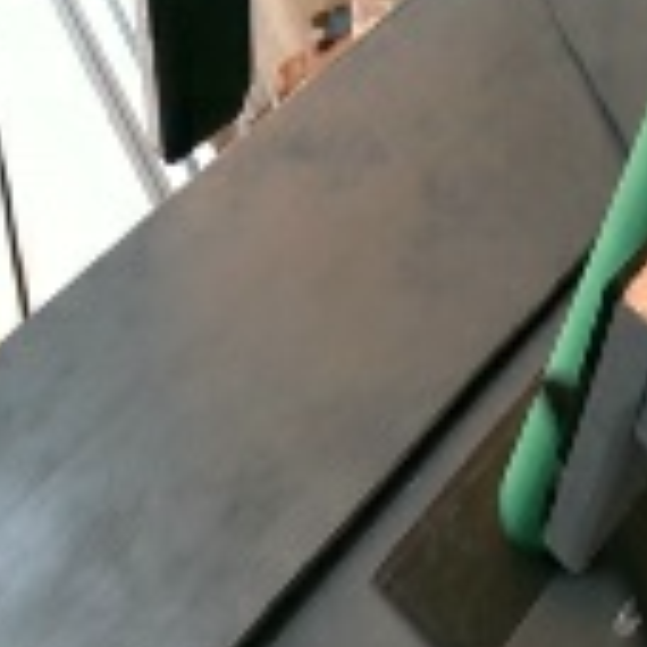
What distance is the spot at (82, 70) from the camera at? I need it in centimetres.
61.2 cm
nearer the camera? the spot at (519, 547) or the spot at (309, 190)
the spot at (519, 547)
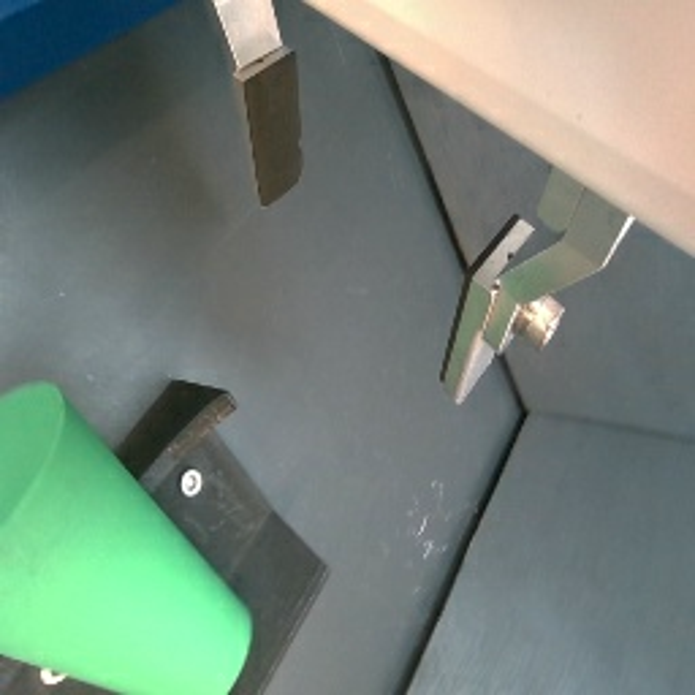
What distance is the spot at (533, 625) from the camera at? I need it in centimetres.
31.0 cm
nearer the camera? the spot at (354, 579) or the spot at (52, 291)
the spot at (52, 291)
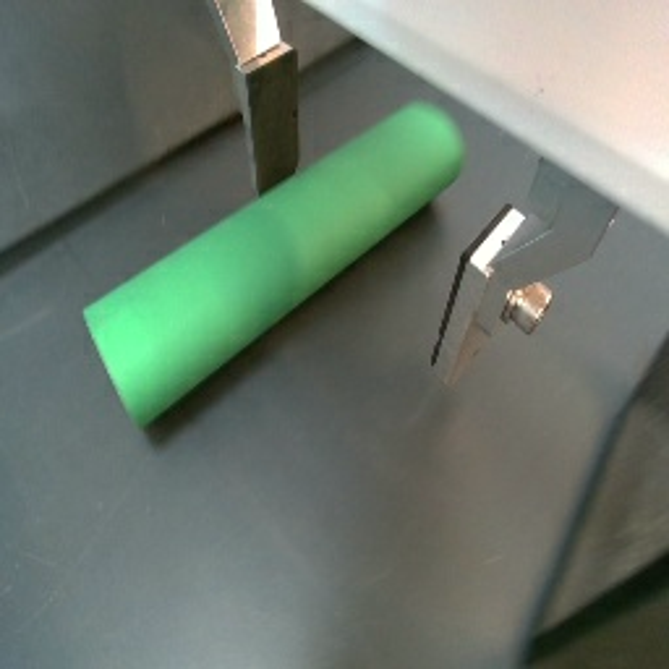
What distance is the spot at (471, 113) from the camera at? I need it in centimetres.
23.7 cm
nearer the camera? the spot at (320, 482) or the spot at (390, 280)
the spot at (320, 482)
